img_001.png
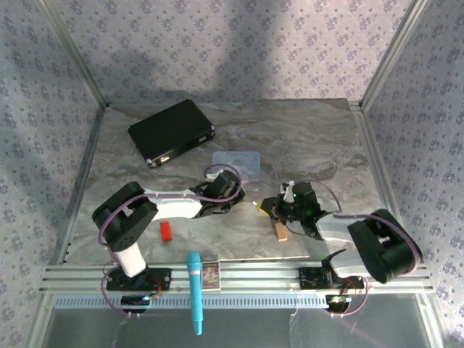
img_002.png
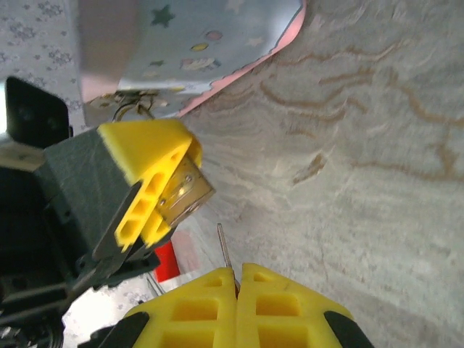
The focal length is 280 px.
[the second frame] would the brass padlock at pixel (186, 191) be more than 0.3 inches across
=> yes
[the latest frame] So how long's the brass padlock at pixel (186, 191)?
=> 1.1 inches
